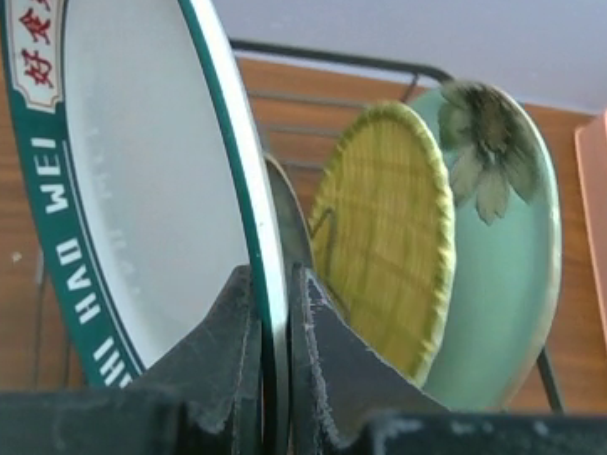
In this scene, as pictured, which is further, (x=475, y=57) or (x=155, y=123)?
(x=475, y=57)

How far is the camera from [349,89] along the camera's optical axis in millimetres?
577

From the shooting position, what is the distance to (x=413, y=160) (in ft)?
1.139

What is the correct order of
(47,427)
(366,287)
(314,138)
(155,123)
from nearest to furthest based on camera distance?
(47,427) < (155,123) < (366,287) < (314,138)

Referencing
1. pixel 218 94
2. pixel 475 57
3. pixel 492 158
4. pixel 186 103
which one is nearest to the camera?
pixel 218 94

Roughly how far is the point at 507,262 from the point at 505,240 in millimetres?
13

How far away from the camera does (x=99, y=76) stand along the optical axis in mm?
217

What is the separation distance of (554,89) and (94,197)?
506 mm

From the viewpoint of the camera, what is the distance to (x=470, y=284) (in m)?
0.327

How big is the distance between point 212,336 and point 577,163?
57.9 centimetres

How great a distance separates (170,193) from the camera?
0.200 meters

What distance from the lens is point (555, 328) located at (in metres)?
0.510

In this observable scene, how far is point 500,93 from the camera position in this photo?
0.347m

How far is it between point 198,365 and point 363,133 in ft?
1.078

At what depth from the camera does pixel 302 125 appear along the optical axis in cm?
53.9

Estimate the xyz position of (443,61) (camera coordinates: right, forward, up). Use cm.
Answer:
(12.4, 58.4, 14.8)

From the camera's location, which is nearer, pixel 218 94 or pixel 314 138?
pixel 218 94

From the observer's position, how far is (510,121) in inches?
13.42

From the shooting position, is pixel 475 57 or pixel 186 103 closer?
pixel 186 103

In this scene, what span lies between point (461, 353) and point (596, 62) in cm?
40.0

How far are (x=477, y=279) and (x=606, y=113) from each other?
35.7cm

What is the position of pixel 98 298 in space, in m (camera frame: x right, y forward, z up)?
(-0.081, 0.258, -0.028)

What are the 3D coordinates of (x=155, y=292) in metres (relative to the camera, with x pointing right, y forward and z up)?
(-0.052, 0.231, -0.023)
